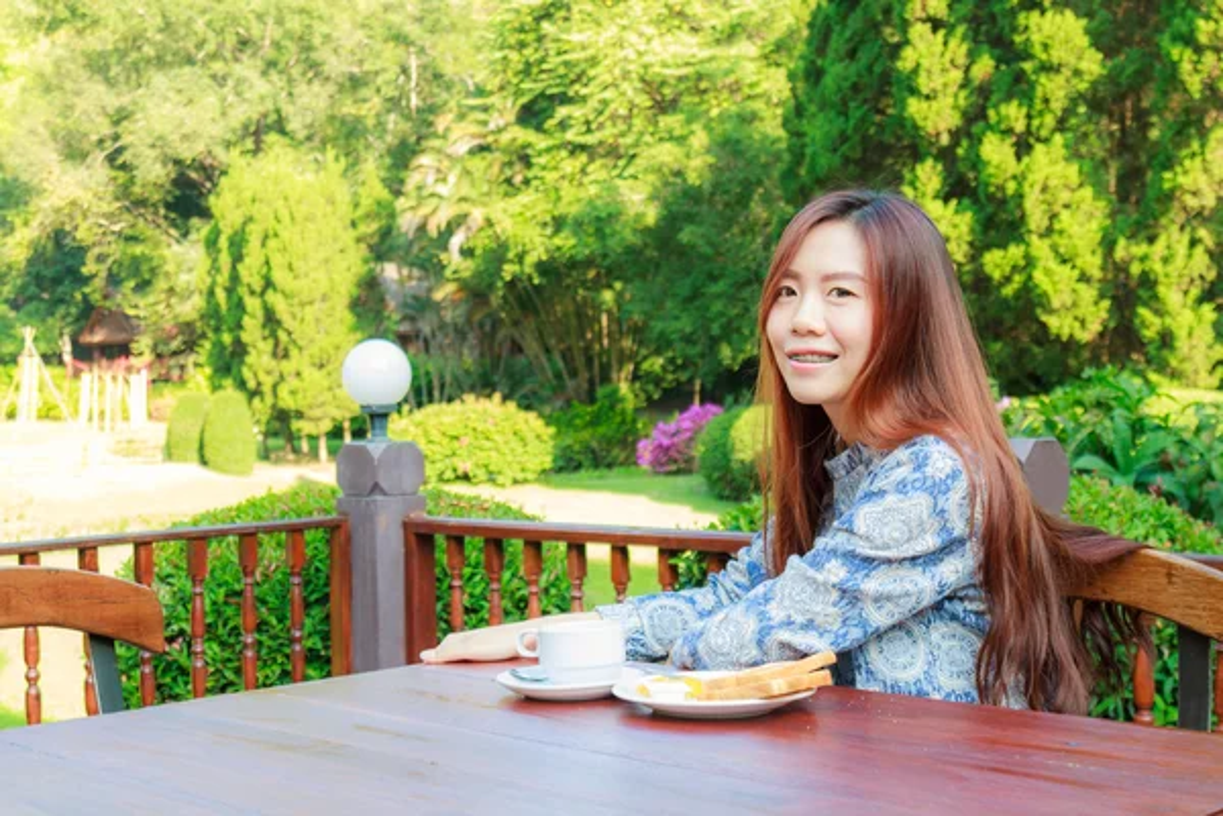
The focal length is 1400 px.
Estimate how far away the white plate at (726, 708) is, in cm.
150.3
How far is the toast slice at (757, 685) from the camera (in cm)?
150.5
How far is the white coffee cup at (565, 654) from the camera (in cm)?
163.1
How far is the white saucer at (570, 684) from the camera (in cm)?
162.7
